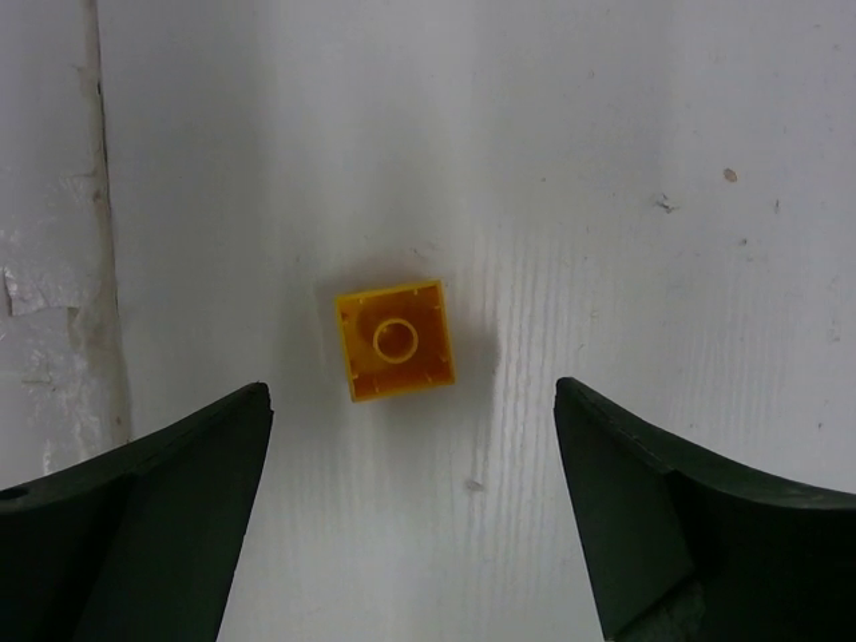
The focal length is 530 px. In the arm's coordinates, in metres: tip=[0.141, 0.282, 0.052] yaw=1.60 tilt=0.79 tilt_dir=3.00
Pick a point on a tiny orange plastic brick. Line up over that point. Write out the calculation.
Tiny orange plastic brick: pixel (393, 328)
Going straight down, the gripper lands at: (409, 387)
Error right in the picture ≈ -0.005 m
Error up in the picture ≈ 0.017 m
Picture right, in the arm's axes = (cos(yaw), sin(yaw)) = (cos(1.60), sin(1.60)) = (-0.029, 1.000)
Picture up, in the arm's axes = (-sin(yaw), cos(yaw)) = (-1.000, -0.029)
Move = error right * picture right + error up * picture up = -0.005 * (-0.029, 1.000) + 0.017 * (-1.000, -0.029) = (-0.017, -0.005) m
Target = tip + move = (0.141, 0.282) + (-0.017, -0.005) = (0.124, 0.277) m
Length of the move = sqrt((-0.017)^2 + (-0.005)^2) = 0.018 m
Lined up to begin with (within 0.02 m)? 0.018 < 0.02, so yes
